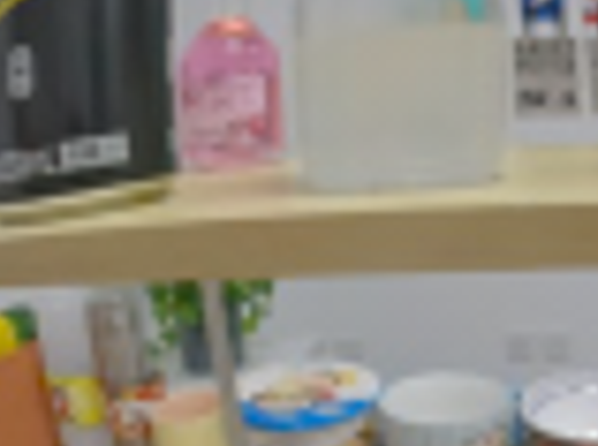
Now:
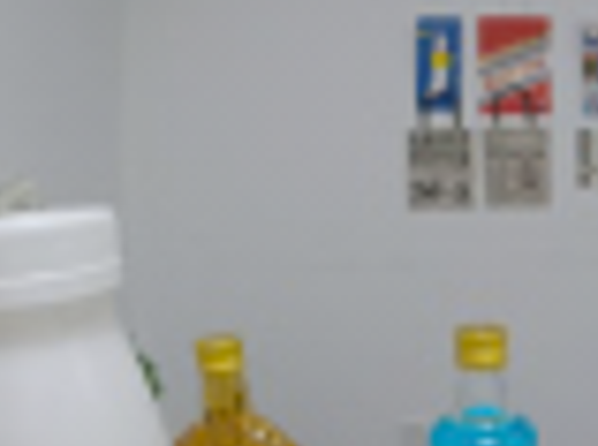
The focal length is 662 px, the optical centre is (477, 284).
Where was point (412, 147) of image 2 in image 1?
[518, 55]
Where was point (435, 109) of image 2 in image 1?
[540, 18]
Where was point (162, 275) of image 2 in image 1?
hidden
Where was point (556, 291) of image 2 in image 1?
out of view
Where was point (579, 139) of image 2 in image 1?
out of view
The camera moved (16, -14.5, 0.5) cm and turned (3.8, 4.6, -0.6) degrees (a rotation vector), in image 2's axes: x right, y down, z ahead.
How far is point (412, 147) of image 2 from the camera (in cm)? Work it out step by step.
Same point in image 1: (518, 55)
Lens distortion: too large to triangulate
Depth ≈ 186.1 cm
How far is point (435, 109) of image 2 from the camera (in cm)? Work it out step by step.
Same point in image 1: (540, 18)
Lens distortion: too large to triangulate
Depth ≈ 184.4 cm
